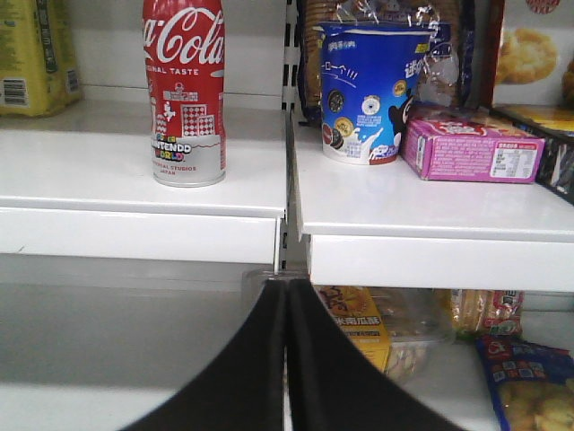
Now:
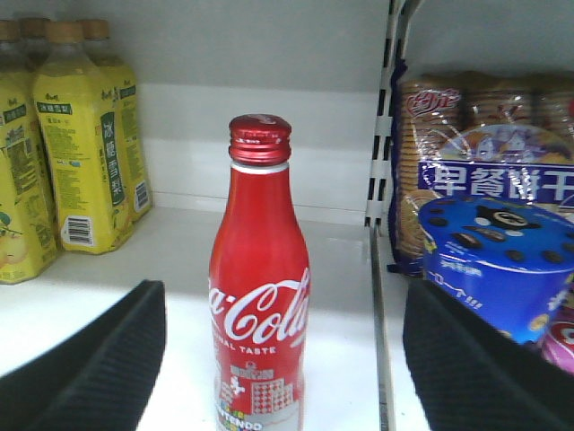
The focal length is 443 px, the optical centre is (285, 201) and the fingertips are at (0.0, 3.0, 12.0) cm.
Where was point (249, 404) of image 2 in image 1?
[180, 127]
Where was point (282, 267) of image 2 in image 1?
out of view
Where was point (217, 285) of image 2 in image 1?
[149, 16]
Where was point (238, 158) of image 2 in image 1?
out of view
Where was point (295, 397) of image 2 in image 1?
[217, 131]
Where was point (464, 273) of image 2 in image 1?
[343, 49]
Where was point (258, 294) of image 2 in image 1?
[182, 15]
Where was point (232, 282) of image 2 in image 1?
[161, 8]
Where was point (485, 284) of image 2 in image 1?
[358, 53]
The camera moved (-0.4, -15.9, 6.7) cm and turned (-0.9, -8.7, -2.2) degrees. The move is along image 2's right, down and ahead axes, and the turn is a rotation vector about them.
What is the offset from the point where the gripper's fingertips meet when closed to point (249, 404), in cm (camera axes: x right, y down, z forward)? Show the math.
Same point in image 1: (180, 127)
Lens distortion: small
Corrected for the turn = (180, 127) rotated by (0.9, 8.7, 2.2) degrees = (252, 119)
Disparity in y = 119 - 404 = -285 px
Pixels from centre = 119 - 201 = -82 px
Depth = (focal length × move down - pixels from centre × move ahead) / disparity = (443 × (-15.9) - (-82) × 6.7) / (-285) = (-7043.7 - (-549.4)) / (-285) = -6494.3 / (-285) = 22.8 cm
Right of the camera = (x - centre x) × depth / focal length = (249 - 285) × 22.8 / 443 = -1.9 cm
Down from the camera = (y - centre y) × depth / focal length = (404 - 201) × 22.8 / 443 = 10.4 cm
Offset = (right, down, depth) - fingertips = (-1.9, 10.4, 22.8) - (0.0, 3.0, 12.0) = (-1.9, 7.4, 10.8) cm
Between the fingers? no
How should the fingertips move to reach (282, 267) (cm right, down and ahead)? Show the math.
Same point in image 1: out of view, so can't triangulate
Depth by eye ≈ 20.4 cm
Right of the camera = (x - centre x) × depth / focal length = (282 - 285) × 20.4 / 443 = -0.1 cm
Down from the camera = (y - centre y) × depth / focal length = (267 - 201) × 20.4 / 443 = 3.0 cm
Offset = (right, down, depth) - fingertips = (-0.1, 3.0, 20.4) - (0.0, 3.0, 12.0) = (-0.1, 0.0, 8.4) cm
Between the fingers? no
